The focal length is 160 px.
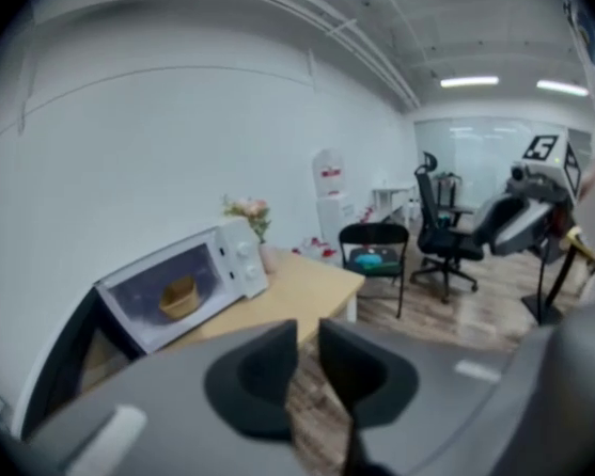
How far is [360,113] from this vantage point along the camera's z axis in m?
2.05

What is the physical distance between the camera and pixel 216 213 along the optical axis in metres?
1.08

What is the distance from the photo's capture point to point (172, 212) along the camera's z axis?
892 mm

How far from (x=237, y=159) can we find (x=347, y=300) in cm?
119.6

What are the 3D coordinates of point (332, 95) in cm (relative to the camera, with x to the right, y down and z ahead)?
(42.8, -183.4, 164.2)

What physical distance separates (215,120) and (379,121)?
2.96m

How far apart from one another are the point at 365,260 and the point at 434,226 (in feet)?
2.12

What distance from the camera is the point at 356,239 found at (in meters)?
0.95

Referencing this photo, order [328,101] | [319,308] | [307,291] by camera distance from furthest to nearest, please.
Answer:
[328,101]
[307,291]
[319,308]

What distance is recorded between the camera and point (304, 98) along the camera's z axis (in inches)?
55.29

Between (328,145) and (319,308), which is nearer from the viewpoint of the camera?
(319,308)

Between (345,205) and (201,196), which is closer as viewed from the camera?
(201,196)

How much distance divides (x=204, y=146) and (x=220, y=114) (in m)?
0.29

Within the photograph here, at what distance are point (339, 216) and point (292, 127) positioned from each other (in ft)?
3.23

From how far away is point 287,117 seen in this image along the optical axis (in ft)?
4.35

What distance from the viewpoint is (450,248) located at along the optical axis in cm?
96.4

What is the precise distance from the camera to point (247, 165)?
117.4 cm

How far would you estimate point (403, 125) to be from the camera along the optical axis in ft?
10.72

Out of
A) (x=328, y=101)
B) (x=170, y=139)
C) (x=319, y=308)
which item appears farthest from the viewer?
(x=328, y=101)

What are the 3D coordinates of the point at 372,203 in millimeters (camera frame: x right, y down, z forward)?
(1245, -586, 2503)

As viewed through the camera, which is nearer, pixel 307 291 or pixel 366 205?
pixel 307 291

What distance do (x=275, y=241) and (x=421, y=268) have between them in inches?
60.77

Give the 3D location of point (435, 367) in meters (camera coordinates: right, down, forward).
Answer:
(0.045, 0.044, 0.034)
